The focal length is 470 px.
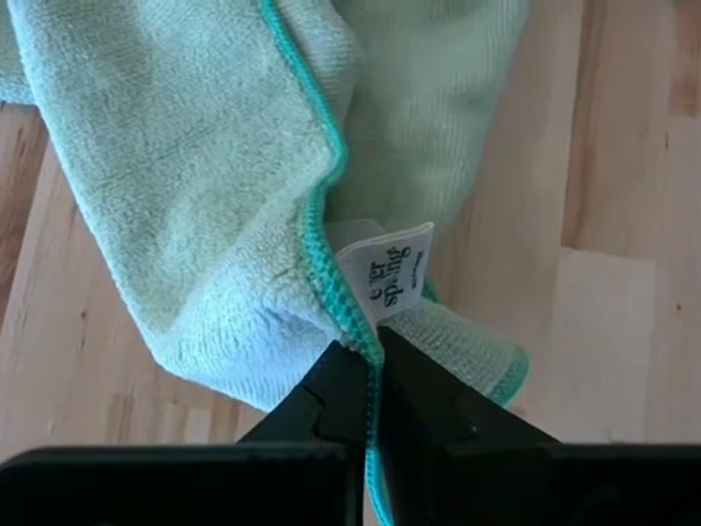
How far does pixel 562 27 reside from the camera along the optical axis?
0.219 meters

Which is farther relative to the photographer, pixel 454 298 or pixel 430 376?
pixel 454 298

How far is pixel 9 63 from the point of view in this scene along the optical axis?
184 millimetres

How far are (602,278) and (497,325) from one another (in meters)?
0.051

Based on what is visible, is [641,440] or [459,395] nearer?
[459,395]

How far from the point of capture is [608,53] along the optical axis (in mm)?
220

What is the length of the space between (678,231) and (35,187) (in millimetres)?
274

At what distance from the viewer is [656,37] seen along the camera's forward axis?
0.732ft

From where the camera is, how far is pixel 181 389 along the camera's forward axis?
0.183 metres

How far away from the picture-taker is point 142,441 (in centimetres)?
17.9

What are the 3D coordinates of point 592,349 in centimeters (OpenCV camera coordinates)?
(10.1, 3.7, 20.1)

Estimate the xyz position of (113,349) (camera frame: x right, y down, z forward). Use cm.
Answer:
(-9.4, 3.4, 18.2)

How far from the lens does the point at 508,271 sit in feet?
0.663

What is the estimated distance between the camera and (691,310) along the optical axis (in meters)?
0.208

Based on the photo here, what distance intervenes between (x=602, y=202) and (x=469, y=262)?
0.066 m

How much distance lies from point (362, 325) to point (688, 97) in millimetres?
215

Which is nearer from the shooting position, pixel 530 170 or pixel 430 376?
pixel 430 376

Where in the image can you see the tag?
(389,273)
